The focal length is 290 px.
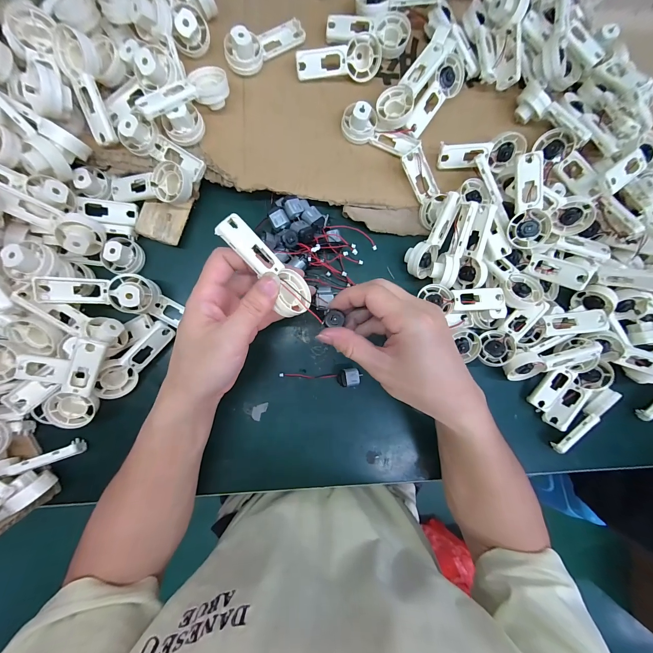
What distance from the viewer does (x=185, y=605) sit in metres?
0.236

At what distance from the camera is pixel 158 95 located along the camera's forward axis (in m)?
0.280

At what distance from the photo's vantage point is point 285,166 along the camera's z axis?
320 millimetres

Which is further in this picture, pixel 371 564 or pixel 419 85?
pixel 419 85

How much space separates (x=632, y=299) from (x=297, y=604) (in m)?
0.469

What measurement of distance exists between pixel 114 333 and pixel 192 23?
32.5cm

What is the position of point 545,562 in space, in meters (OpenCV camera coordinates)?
(0.205, 0.221, 0.269)

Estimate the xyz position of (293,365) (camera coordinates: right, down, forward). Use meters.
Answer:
(-0.039, 0.046, 0.334)

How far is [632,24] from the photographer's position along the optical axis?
15.30 inches

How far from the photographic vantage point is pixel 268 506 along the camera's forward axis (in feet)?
1.117

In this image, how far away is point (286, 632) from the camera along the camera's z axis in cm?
19.9

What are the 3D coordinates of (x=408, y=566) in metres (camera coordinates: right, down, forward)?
(0.083, 0.242, 0.289)

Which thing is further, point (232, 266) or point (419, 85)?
point (419, 85)

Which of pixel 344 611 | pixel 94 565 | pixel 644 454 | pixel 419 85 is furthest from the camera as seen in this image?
pixel 644 454

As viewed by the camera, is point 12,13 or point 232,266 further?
point 12,13

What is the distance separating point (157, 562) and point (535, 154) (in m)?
0.545

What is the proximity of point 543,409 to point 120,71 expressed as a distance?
589 millimetres

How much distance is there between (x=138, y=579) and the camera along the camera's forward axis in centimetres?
26.3

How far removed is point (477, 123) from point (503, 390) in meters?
0.323

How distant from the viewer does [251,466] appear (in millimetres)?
322

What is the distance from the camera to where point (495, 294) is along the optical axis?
31.8cm

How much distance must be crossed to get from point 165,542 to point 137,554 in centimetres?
2.3

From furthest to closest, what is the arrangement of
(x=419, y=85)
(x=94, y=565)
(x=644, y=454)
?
(x=644, y=454) → (x=419, y=85) → (x=94, y=565)
